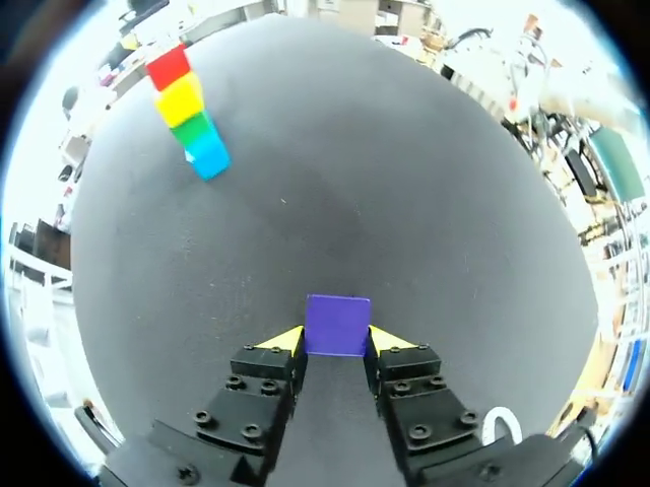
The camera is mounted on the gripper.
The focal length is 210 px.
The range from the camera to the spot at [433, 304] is 5.4 inches.
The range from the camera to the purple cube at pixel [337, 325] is 3.7 inches.
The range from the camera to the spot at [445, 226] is 6.0 inches.
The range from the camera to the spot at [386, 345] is 3.4 inches.
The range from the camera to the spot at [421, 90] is 8.1 inches.
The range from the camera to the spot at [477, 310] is 5.3 inches.
